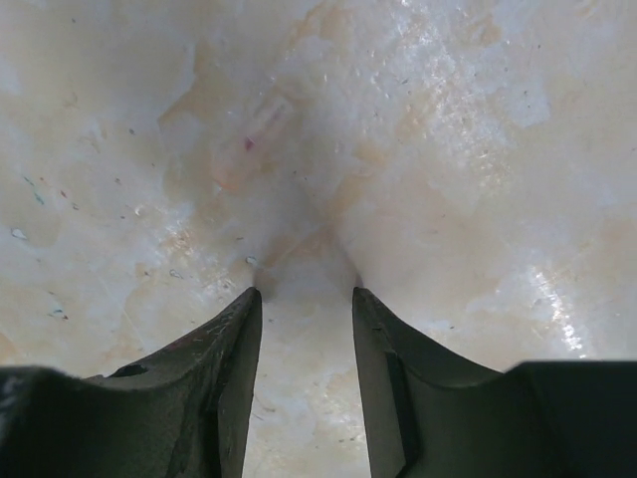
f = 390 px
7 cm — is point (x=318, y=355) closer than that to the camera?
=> no
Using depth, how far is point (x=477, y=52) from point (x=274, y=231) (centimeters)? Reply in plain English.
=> About 8.4 cm, straight-line.
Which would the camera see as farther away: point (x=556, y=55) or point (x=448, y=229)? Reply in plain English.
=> That's point (x=448, y=229).
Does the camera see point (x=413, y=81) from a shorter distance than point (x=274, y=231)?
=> yes
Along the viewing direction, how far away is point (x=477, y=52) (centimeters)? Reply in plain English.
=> Estimated at 11.2 cm.
